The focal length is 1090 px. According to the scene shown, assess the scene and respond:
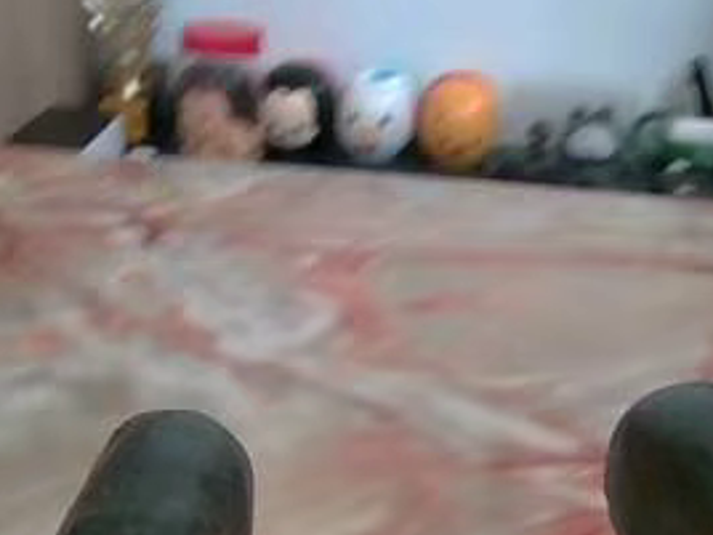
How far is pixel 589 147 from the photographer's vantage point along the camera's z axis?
139.8 cm

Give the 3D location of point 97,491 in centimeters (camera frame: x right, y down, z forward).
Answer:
(-2.1, 1.8, 8.5)

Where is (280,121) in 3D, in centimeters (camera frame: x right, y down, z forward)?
(-9.2, -17.5, 135.8)

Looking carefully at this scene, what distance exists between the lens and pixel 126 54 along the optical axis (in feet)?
4.43

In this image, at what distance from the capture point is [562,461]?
0.42m

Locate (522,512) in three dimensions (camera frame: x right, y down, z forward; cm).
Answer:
(6.1, 9.0, 39.0)

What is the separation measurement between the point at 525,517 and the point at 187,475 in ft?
1.05

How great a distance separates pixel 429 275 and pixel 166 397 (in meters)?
0.20

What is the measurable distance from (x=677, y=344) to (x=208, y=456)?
0.49 metres

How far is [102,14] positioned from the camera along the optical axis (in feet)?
4.36

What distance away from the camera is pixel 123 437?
0.10 metres

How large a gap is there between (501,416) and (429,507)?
8.1 cm

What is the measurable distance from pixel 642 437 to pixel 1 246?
0.56m

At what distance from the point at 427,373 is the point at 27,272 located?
8.98 inches

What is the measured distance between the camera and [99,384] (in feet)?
1.53

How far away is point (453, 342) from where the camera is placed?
0.53 m

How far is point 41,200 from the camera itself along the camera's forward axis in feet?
2.27

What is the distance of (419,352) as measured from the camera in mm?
515
